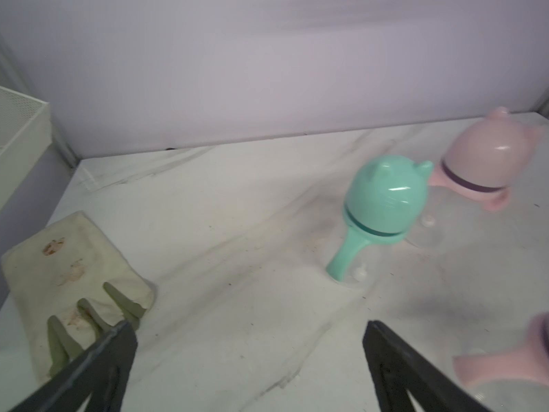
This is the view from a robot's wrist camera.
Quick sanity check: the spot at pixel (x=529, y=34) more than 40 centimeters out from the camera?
Yep
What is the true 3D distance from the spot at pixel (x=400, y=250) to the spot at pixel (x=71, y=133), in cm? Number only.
69.6
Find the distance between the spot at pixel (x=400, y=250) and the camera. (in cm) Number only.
37.9
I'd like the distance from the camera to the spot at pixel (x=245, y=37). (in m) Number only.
0.425
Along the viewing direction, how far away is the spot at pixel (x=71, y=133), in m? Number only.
0.481
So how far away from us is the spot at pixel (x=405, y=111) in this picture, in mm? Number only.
607
